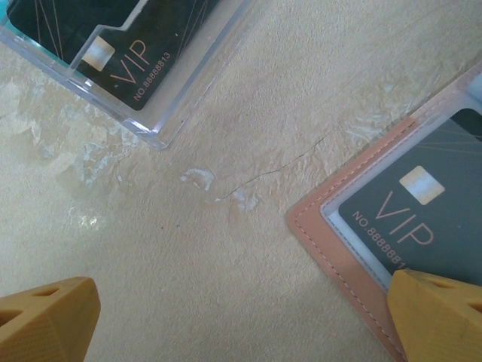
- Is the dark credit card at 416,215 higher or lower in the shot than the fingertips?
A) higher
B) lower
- A
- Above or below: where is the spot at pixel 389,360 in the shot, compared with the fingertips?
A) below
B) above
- A
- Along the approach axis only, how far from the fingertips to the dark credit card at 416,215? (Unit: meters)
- 0.011 m
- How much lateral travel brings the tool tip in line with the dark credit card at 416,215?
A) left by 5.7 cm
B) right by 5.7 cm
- B
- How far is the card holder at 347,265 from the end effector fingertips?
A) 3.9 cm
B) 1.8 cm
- A
